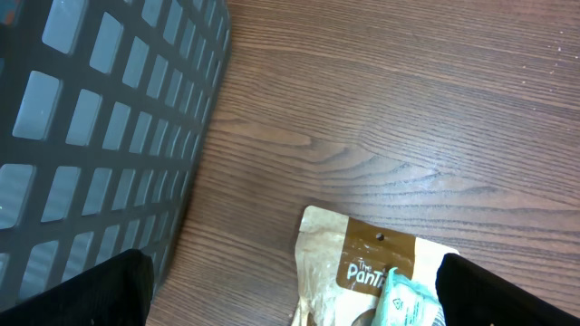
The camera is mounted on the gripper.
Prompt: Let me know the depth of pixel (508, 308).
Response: Pixel (508, 308) sits 0.065 metres from the camera.

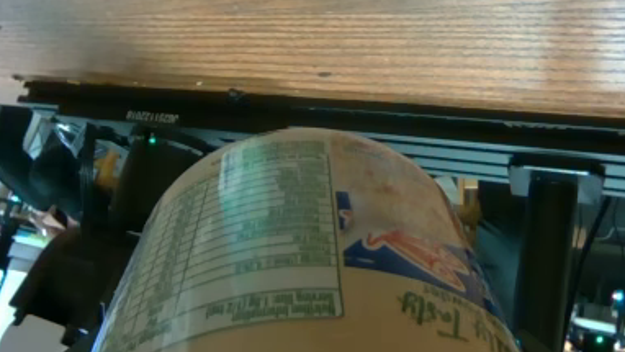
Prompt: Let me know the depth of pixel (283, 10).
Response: Pixel (283, 10) sits 0.232 metres from the camera.

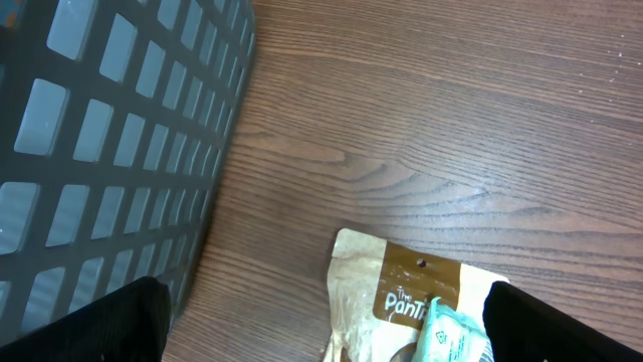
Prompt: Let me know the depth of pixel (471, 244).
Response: Pixel (471, 244) sits 0.289 metres from the camera.

